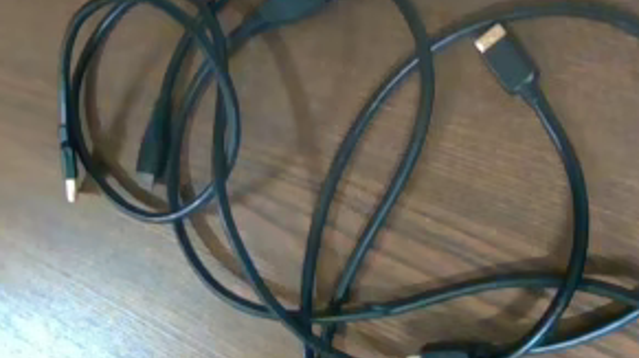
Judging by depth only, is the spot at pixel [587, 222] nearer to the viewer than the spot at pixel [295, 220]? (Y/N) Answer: Y
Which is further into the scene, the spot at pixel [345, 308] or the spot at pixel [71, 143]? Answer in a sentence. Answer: That's the spot at pixel [71, 143].
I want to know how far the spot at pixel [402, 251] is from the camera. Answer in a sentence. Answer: The depth is 12.1 in.
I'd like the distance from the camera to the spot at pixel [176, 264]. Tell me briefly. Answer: Approximately 14.0 in.
